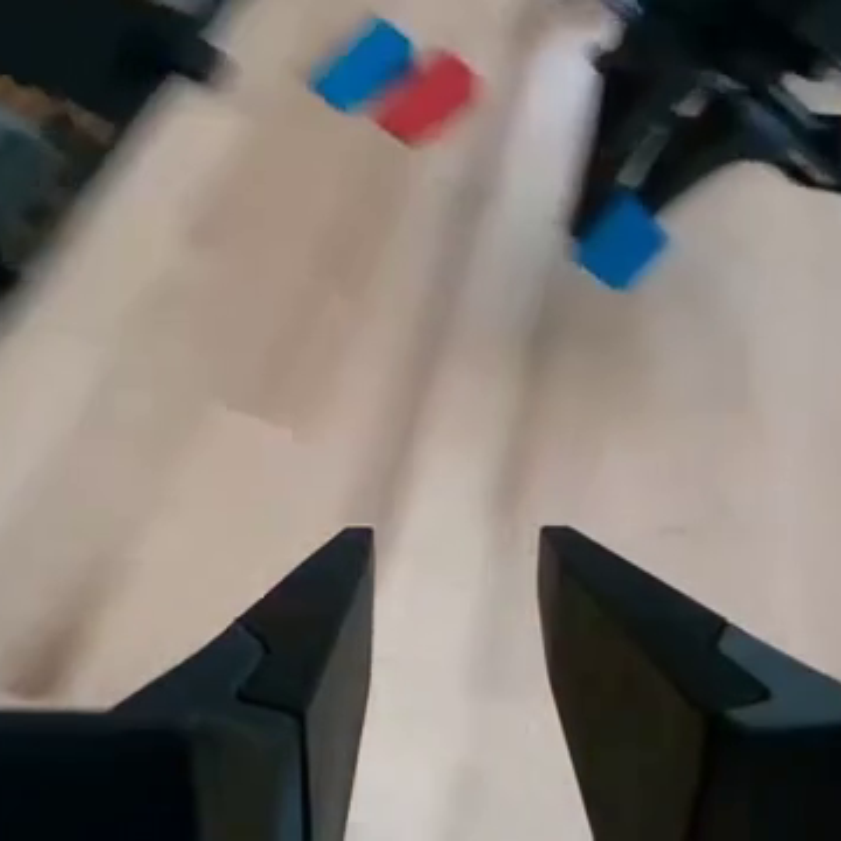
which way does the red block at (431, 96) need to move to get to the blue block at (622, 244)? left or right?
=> right
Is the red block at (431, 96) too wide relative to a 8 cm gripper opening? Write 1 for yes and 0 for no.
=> 0
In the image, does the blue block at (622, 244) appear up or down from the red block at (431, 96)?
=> down
